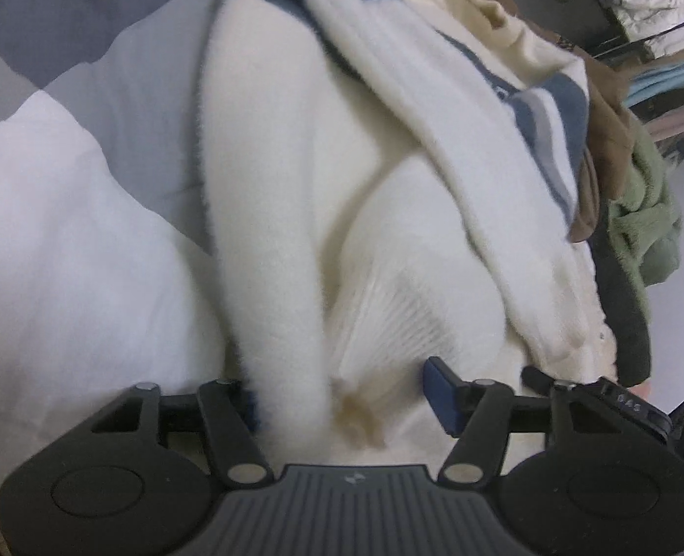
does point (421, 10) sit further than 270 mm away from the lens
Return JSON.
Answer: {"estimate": true}
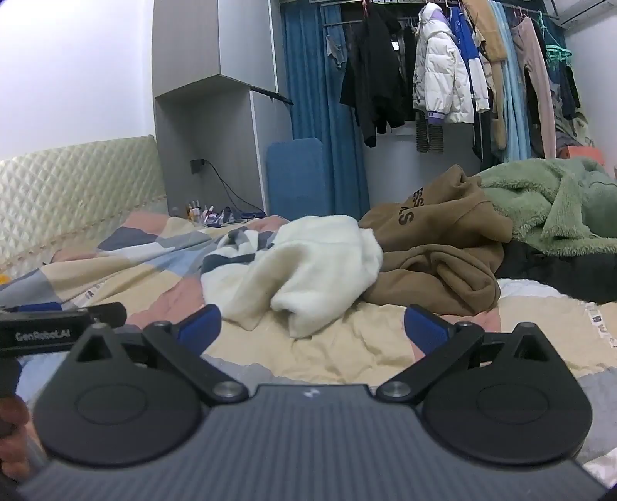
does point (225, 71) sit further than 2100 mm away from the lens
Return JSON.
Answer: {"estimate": false}
